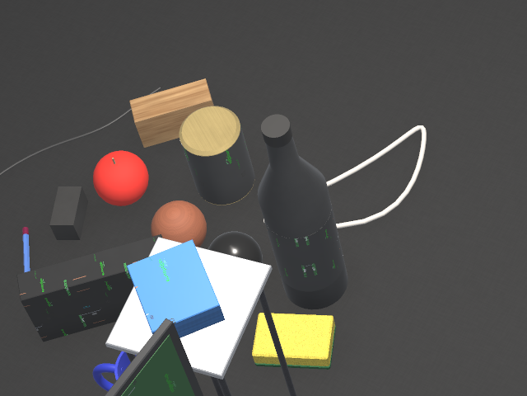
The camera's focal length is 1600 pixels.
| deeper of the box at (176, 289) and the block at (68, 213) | the block |
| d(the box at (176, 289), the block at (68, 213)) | 48 cm |
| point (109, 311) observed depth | 187 cm |
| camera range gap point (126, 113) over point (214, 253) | 51 cm |
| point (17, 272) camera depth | 195 cm |
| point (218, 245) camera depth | 185 cm |
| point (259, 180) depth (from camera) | 197 cm |
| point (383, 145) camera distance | 197 cm |
